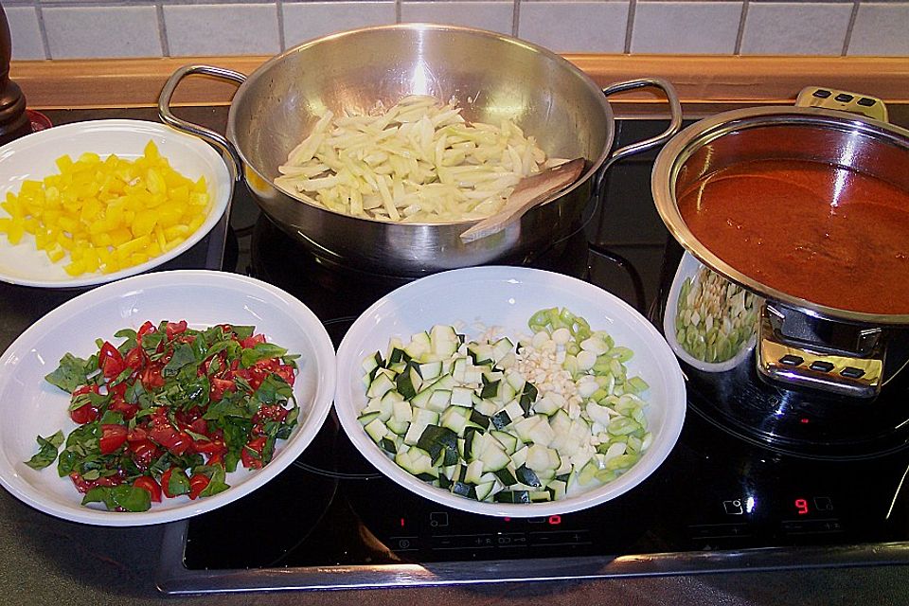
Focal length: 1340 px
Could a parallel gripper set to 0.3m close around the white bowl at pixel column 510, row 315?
Yes

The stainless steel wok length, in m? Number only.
0.415

